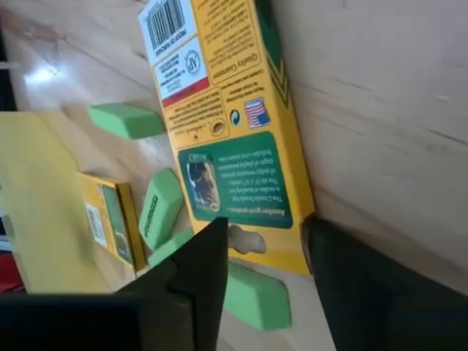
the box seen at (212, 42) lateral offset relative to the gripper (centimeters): left by 2.0
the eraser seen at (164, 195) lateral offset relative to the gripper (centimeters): left by 5.1
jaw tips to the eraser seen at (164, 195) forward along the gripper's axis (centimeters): 6.2
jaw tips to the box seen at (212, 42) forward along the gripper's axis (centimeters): 2.4
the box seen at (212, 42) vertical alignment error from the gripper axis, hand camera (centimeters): up by 6.1
